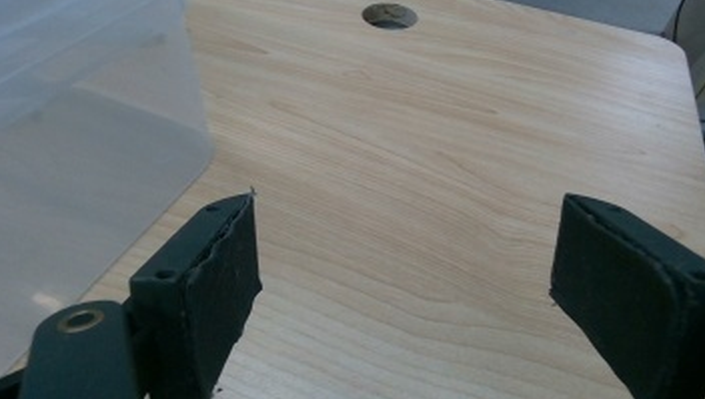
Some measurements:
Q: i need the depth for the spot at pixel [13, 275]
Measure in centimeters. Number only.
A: 16.2
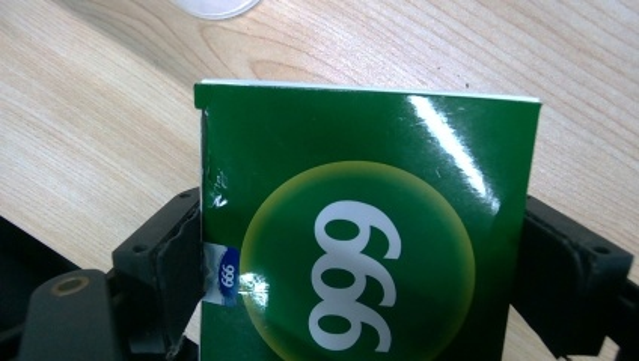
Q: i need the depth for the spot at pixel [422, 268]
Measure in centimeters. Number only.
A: 6.9
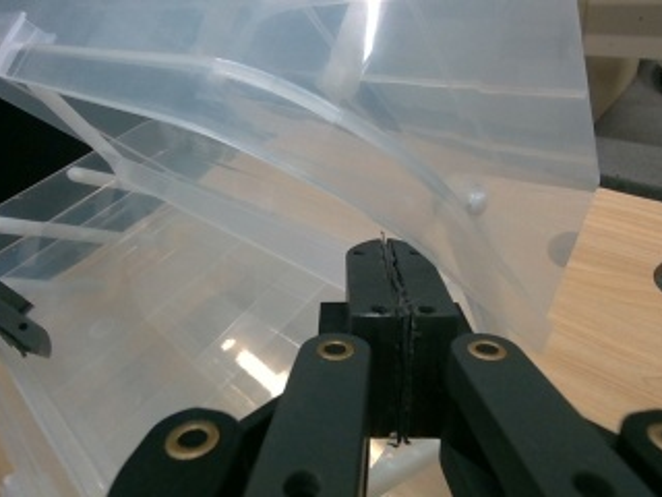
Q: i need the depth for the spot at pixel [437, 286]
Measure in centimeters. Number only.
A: 9.0
